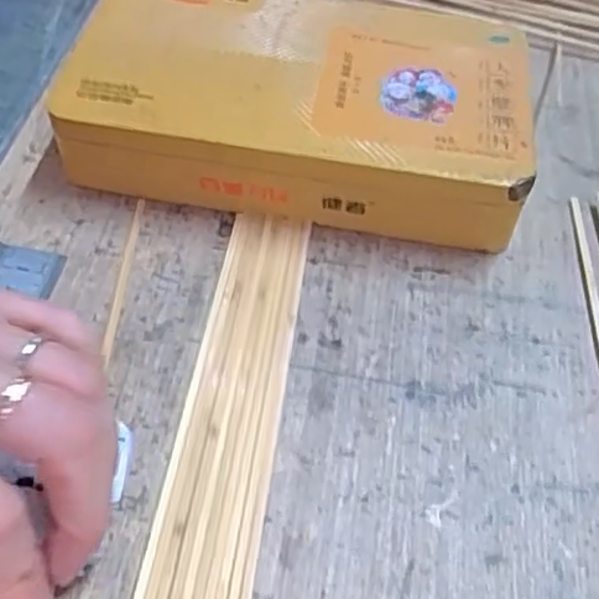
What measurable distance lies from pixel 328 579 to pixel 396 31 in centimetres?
22.3

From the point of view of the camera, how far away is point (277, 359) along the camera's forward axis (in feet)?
0.855

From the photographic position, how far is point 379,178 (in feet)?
0.892

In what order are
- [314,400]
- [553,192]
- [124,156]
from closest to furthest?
[314,400]
[124,156]
[553,192]

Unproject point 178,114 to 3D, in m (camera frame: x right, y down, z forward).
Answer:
(-0.045, -0.069, 0.280)

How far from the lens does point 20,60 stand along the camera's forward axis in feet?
1.142

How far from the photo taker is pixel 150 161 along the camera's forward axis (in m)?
0.285

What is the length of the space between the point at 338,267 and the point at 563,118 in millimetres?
146

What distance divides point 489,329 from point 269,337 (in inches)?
3.19

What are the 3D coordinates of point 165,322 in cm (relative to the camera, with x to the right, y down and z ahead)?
(-4.8, 0.8, 27.1)

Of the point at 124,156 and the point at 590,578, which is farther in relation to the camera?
the point at 124,156

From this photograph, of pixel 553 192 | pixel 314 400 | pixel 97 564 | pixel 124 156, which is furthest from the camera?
pixel 553 192

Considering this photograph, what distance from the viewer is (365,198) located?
28.0 centimetres

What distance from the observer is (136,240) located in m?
0.292

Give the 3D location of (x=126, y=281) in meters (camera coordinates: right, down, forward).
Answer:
(-0.064, -0.007, 0.281)

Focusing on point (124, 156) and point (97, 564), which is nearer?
point (97, 564)

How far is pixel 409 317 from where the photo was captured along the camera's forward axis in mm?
276

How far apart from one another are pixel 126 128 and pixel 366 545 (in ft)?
0.550

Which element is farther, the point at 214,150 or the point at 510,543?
the point at 214,150

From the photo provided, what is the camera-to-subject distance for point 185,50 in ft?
1.007

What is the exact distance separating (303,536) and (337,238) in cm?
11.9

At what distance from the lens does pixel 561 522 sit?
0.233 metres

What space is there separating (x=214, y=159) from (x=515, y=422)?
5.63 inches
